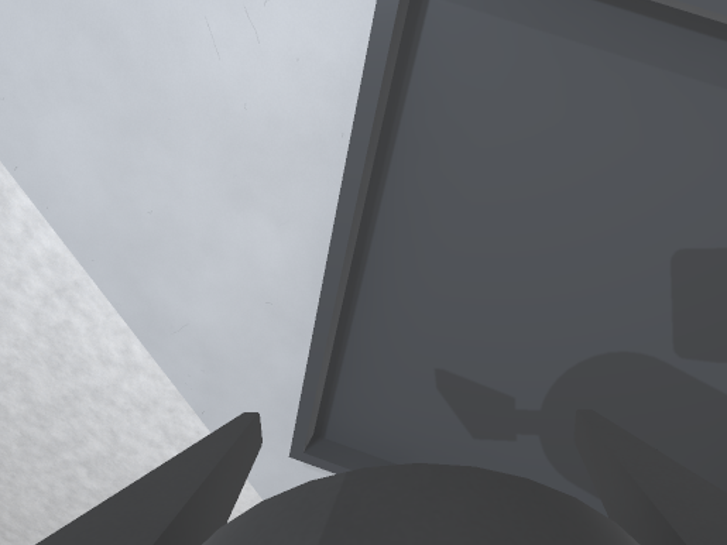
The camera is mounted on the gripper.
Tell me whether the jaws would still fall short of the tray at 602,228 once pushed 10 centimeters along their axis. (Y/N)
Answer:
N.
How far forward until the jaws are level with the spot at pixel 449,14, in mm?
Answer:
65 millimeters.
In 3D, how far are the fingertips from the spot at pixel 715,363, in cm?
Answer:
14.7 centimeters.
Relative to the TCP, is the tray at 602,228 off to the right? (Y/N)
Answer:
Y.
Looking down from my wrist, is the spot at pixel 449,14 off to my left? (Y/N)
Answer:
N.
